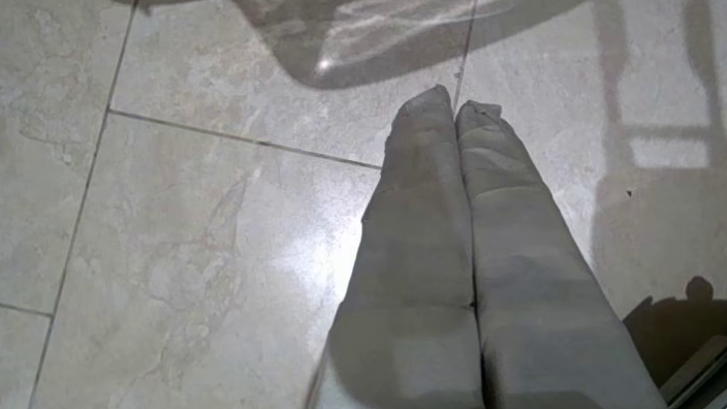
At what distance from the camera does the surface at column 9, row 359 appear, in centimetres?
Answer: 66 centimetres.
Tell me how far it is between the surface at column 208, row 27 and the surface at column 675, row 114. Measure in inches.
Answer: 19 inches.
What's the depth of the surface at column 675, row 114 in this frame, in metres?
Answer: 0.64 metres.
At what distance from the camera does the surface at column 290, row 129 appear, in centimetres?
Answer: 66 centimetres.
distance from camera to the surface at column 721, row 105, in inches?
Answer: 25 inches.
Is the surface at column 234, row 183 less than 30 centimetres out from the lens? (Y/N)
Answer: N.
